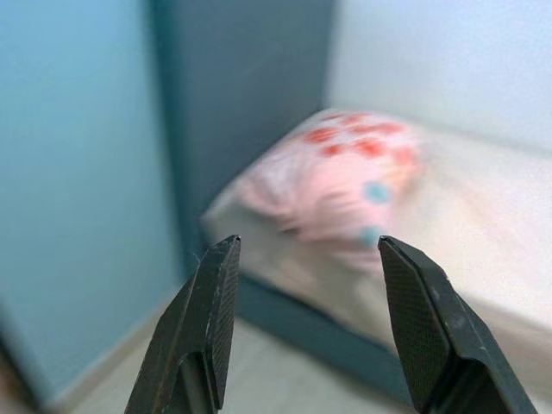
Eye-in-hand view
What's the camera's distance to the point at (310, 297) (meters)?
Measured from the camera, the point at (310, 297) is 0.837 meters away.

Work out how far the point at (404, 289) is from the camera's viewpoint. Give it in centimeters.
The distance from the camera to the point at (404, 289) is 9.2 centimeters.

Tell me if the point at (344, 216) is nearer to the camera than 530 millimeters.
nope

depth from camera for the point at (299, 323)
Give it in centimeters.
The point at (299, 323) sits 92.9 centimeters from the camera.

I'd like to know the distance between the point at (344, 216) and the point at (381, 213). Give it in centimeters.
From the point at (344, 216) to the point at (381, 213) it is 7.1 centimeters.

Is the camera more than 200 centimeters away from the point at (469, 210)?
nope

